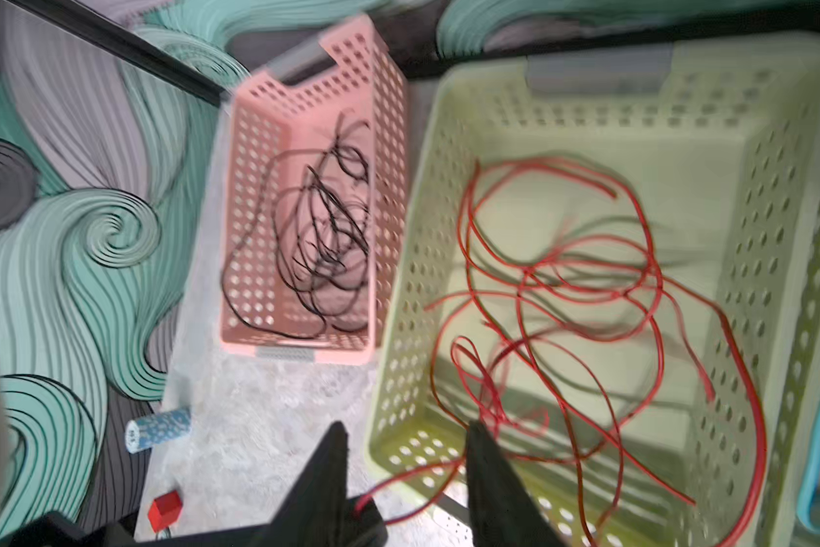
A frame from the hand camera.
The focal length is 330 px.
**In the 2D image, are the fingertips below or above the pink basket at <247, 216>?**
below

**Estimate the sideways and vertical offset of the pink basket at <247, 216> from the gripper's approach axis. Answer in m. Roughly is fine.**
0.19m left, 0.06m down

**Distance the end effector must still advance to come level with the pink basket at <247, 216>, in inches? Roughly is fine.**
12in

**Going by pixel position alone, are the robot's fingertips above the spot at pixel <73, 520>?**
yes

